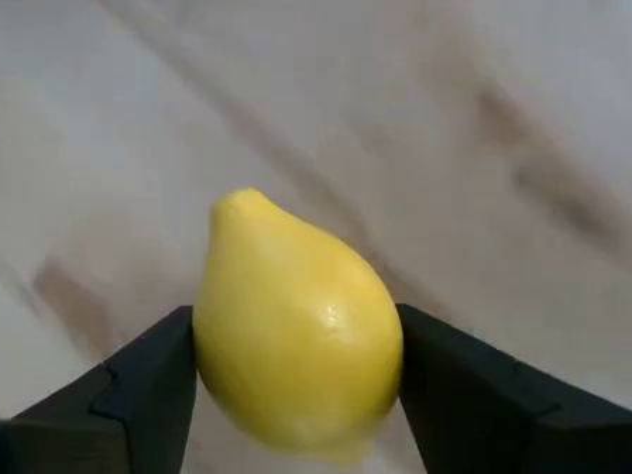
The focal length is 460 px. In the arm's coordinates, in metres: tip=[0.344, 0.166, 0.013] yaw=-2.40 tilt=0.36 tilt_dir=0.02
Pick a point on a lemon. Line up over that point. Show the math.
Lemon: at (294, 342)
Spot straight below the gripper: (301, 321)
Offset right in the picture ≈ 0.003 m
Offset up in the picture ≈ 0.004 m
Picture right, in the arm's axes = (cos(yaw), sin(yaw)) = (cos(-2.40), sin(-2.40)) = (-0.737, -0.675)
Picture up, in the arm's axes = (-sin(yaw), cos(yaw)) = (0.675, -0.737)
Move = offset right × picture right + offset up × picture up = 0.003 × (-0.737, -0.675) + 0.004 × (0.675, -0.737) = (0.000, -0.005) m
Target = tip + move = (0.344, 0.166) + (0.000, -0.005) = (0.344, 0.161) m
Length of the move = √(0.000² + (-0.005)²) = 0.005 m
Lined up before the move (within 0.02 m)? 0.005 < 0.02, so yes
